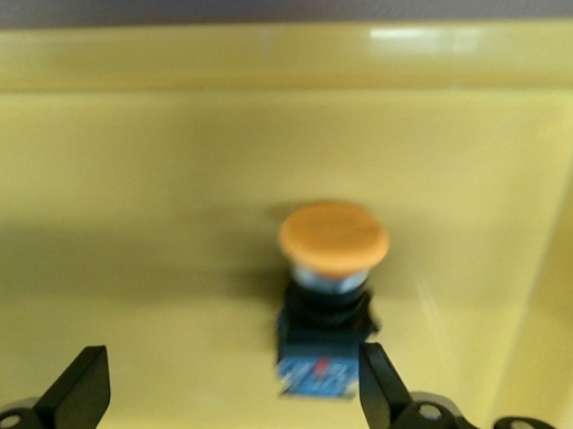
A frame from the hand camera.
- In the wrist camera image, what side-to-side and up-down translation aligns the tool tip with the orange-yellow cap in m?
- 0.035 m right, 0.039 m up
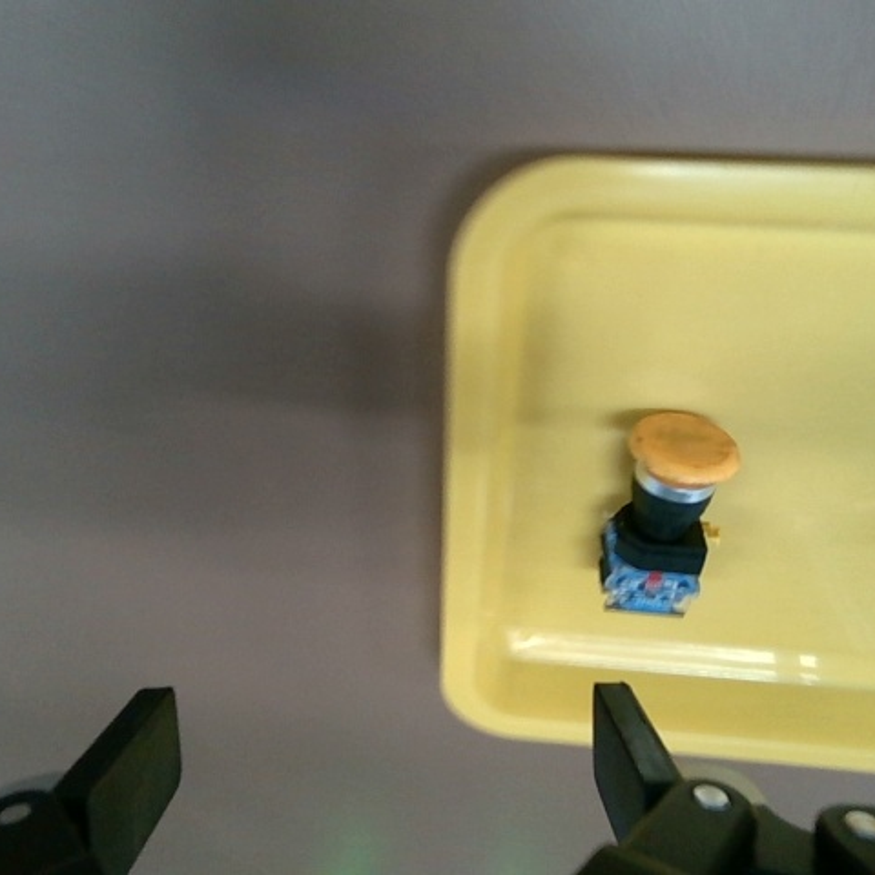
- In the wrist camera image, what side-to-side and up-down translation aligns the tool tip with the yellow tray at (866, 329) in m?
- 0.161 m right, 0.088 m up
